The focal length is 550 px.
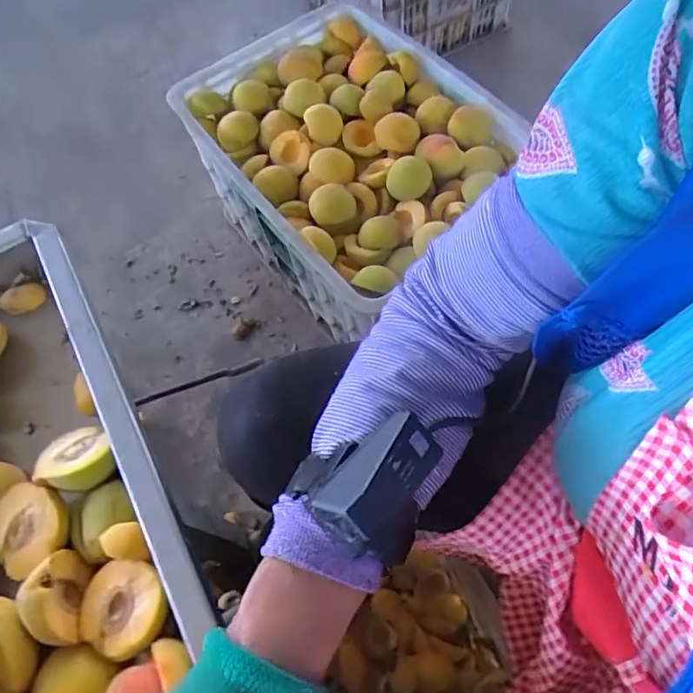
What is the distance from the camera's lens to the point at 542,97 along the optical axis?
137.0 cm

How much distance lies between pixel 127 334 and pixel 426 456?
856mm

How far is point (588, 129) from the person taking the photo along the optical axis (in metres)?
0.232

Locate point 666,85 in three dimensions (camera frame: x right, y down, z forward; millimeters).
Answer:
(122, -99, 202)

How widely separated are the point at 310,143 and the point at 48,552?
0.627 meters

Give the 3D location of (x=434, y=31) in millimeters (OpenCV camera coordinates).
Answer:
(198, -711, 1208)

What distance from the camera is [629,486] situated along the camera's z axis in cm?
27.3

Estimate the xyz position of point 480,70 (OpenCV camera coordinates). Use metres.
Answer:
(0.323, -0.668, 1.294)

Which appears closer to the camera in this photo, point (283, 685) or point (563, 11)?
point (283, 685)

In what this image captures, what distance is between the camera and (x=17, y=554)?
39.8 centimetres

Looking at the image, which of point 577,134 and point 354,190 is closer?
point 577,134

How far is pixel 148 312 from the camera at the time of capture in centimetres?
101.5

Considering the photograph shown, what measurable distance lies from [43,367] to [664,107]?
51.1cm

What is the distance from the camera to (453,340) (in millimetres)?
309

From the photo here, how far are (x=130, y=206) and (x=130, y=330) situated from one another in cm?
39.1

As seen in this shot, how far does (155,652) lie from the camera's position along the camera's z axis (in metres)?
0.338

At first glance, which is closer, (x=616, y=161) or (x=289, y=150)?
(x=616, y=161)

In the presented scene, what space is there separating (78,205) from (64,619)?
3.821ft

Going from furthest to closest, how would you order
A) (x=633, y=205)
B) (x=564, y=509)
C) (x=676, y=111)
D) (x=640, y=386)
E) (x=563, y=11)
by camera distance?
(x=563, y=11) > (x=564, y=509) > (x=640, y=386) > (x=633, y=205) > (x=676, y=111)

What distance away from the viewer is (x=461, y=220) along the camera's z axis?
0.324 meters

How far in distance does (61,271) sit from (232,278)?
55.6 centimetres

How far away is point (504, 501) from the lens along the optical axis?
0.379 m

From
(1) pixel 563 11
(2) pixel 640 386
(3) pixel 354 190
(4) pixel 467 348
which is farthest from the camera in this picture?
(1) pixel 563 11
